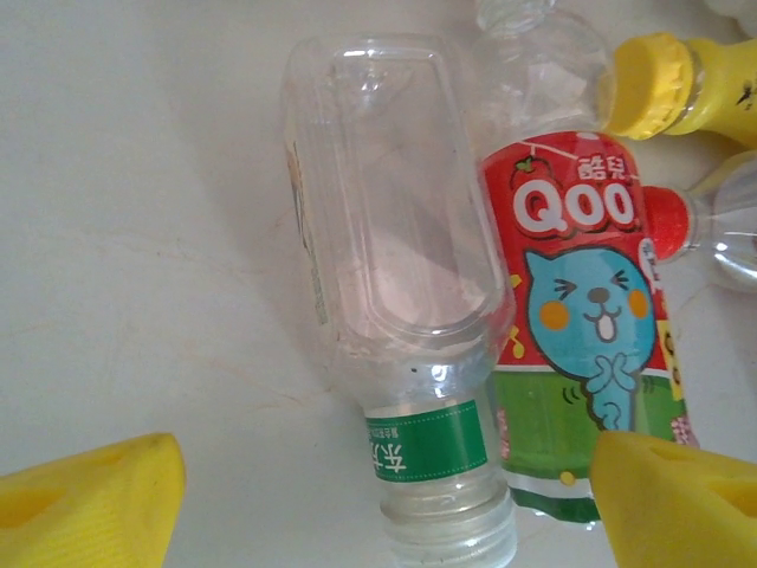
Operator: Is the pixel column number of the yellow cap at (x=686, y=83) higher than that of the image's centre column?
Robot: yes
Operator: Left or right: which direction should I push the yellow cap at (x=686, y=83) to close its gap with the photo's centre line?
Robot: left
